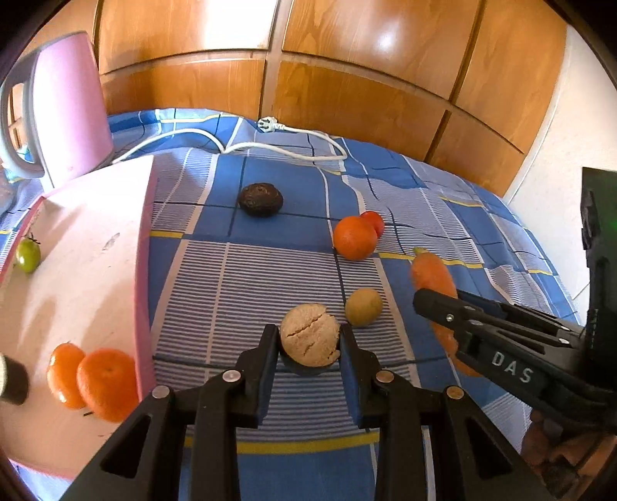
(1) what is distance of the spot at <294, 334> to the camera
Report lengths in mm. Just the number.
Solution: 110
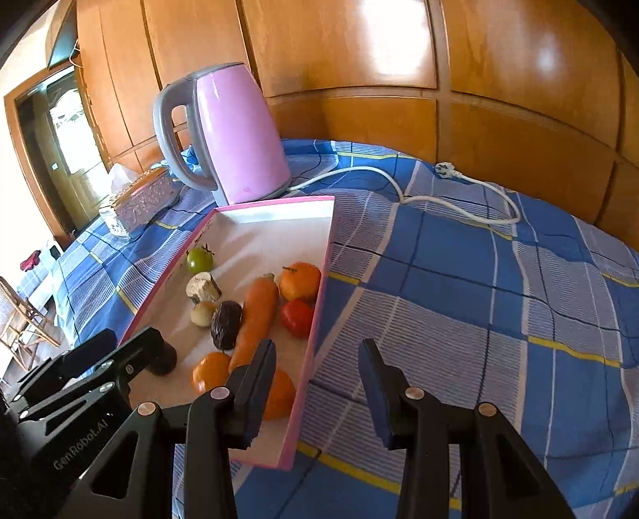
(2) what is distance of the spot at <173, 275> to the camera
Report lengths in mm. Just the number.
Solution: 263
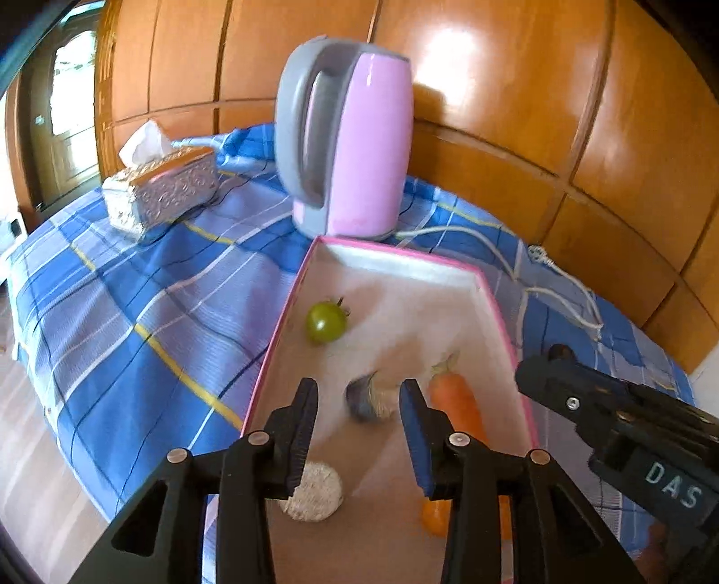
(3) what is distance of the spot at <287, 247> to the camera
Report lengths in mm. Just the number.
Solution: 318
